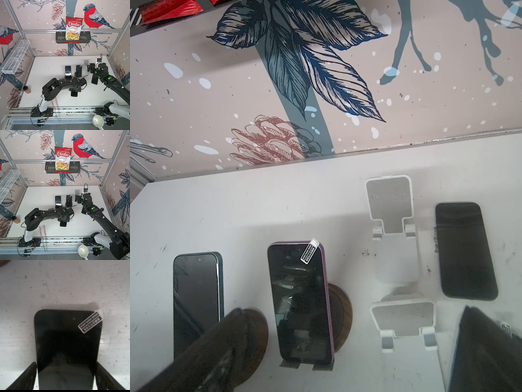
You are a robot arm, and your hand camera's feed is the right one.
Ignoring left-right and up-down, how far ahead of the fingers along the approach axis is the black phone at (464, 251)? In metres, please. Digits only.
0.200
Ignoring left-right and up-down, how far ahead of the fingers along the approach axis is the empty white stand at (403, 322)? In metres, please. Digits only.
0.093
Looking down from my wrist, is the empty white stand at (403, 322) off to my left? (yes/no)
No.
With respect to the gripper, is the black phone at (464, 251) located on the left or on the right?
right
